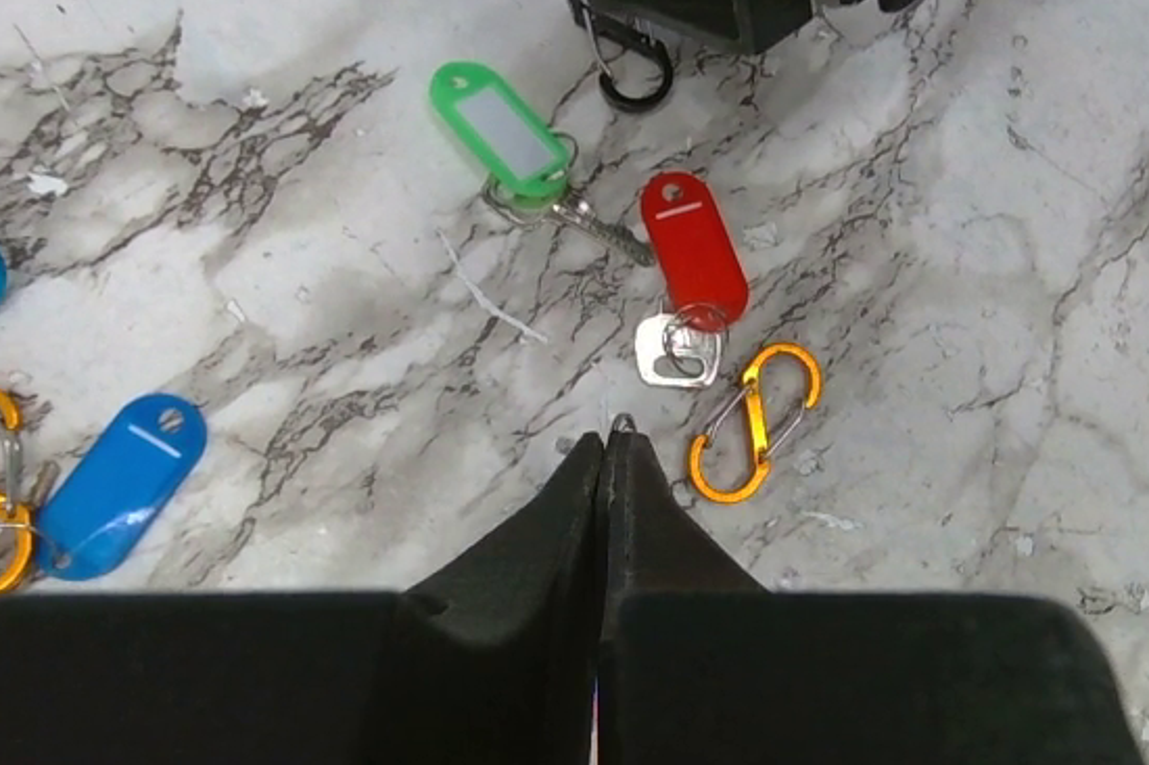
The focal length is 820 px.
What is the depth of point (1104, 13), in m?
0.288
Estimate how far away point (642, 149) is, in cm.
24.4
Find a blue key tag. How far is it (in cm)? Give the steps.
Pixel: (126, 488)
Edge pixels: (80, 460), (155, 517)
Size in pixels = √((155 − 80)² + (517 − 460)²) = 94 px
Physical size ≈ 2.3 cm
Depth = focal length × physical size / size in pixels = 820 × 2.3 / 94 = 20.1 cm
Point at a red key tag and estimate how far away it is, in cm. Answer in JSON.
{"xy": [694, 241], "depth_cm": 23.7}
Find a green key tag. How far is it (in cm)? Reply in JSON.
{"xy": [500, 130], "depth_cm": 22.9}
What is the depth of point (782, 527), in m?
0.233
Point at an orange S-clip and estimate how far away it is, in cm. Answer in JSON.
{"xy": [757, 425], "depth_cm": 23.3}
